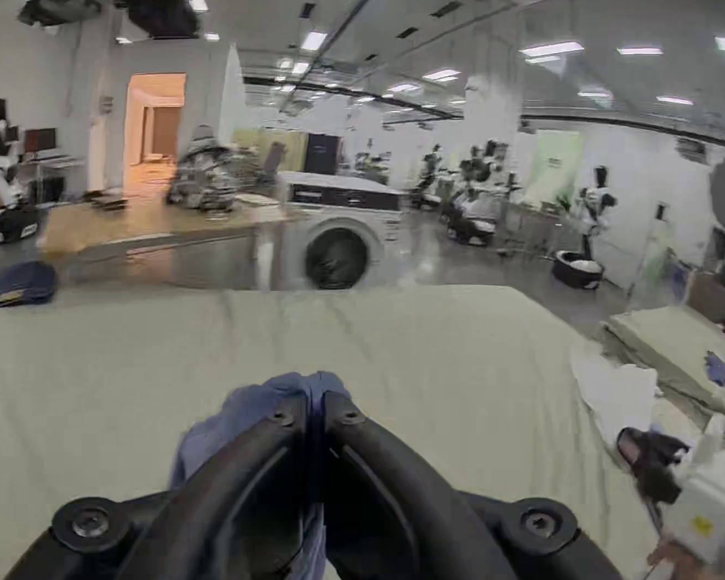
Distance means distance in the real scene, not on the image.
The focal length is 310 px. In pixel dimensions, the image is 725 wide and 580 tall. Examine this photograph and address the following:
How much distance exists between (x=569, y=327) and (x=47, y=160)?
240.08 inches

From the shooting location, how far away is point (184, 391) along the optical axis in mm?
489

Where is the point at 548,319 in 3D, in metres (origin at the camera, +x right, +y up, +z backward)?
(0.709, -0.124, -1.066)

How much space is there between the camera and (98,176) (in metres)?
4.015

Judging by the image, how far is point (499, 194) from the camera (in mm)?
4527

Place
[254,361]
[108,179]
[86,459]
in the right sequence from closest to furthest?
1. [86,459]
2. [254,361]
3. [108,179]

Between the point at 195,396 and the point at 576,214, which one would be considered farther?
the point at 576,214

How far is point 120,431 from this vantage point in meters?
0.362

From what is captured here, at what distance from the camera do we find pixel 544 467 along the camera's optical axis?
475 millimetres

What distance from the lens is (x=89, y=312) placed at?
1.897ft

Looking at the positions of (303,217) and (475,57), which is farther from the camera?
(475,57)

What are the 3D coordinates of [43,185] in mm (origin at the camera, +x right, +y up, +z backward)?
(-4758, 1486, -2776)

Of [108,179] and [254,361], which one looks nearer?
[254,361]

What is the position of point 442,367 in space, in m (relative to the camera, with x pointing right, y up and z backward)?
(0.192, -0.185, -0.722)

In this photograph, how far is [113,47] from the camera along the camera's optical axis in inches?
126.82

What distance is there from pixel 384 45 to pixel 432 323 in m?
8.797

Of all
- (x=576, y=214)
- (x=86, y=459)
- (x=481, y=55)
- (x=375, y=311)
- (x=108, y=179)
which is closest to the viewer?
(x=86, y=459)

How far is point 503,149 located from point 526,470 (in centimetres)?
722.3

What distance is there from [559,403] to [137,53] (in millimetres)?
7243

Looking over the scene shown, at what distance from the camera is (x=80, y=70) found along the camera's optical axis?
285.1 cm

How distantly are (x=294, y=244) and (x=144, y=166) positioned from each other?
590.7 cm

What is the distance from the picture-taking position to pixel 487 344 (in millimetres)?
847

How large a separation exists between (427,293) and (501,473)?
2.321 feet
